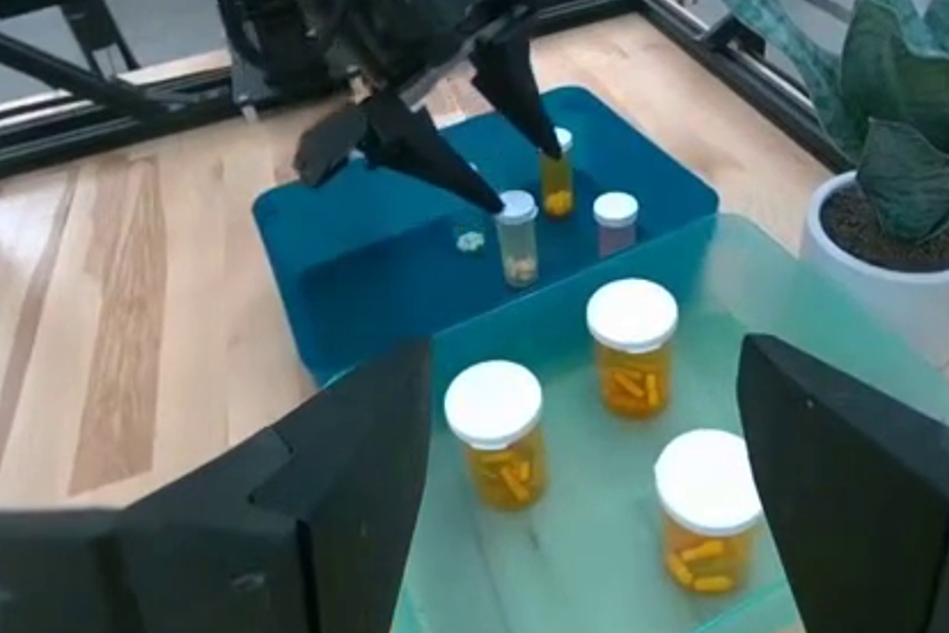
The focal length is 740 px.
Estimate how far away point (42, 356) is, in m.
0.51
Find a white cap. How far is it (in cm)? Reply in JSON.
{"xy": [702, 464], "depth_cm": 30.5}
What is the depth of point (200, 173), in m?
0.68
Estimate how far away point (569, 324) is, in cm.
41.7
